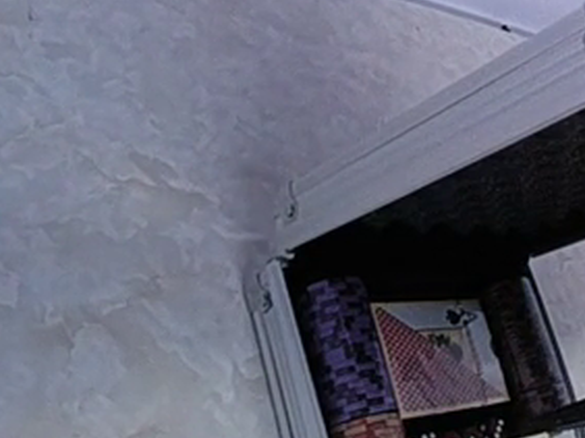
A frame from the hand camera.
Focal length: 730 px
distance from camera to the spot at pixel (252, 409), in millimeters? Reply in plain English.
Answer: Measured from the camera, the spot at pixel (252, 409) is 345 millimeters away.
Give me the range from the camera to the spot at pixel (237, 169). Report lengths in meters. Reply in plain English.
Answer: In this image, the depth of the spot at pixel (237, 169) is roughly 0.422 meters.
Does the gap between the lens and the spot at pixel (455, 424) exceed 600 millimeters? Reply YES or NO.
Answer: NO
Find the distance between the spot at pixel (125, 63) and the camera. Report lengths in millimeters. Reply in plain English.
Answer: The range from the camera to the spot at pixel (125, 63) is 419 millimeters.
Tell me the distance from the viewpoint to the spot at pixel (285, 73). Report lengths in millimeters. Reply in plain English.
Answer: Relative to the camera, the spot at pixel (285, 73) sits at a depth of 492 millimeters.
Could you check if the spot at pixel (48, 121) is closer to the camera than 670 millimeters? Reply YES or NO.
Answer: YES
